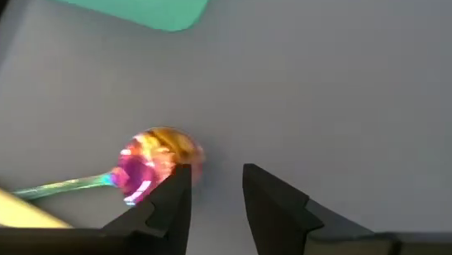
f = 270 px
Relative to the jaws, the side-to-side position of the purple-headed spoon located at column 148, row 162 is 3.3 centimeters to the left.
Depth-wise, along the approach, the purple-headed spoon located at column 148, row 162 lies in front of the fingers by 2.9 centimeters.
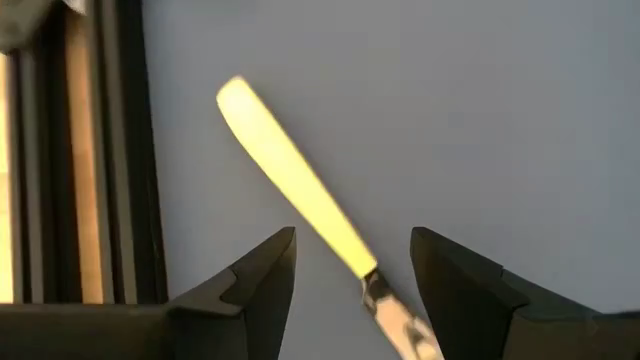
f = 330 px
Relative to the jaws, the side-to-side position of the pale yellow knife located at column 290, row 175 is 2.5 centimeters to the left.
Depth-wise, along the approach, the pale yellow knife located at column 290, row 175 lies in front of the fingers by 4.6 centimeters.
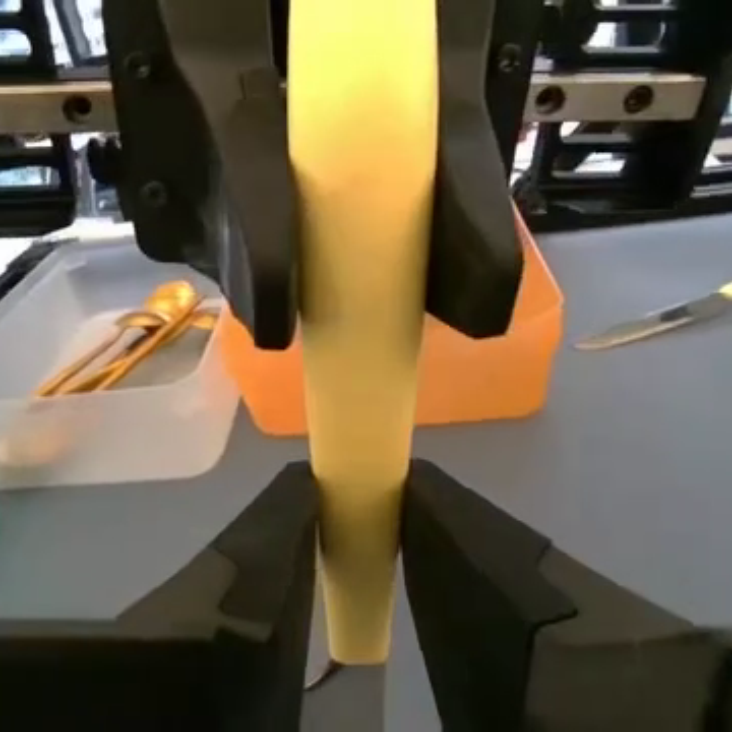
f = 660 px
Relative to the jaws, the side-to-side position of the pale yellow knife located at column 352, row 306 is 0.3 centimeters to the left.
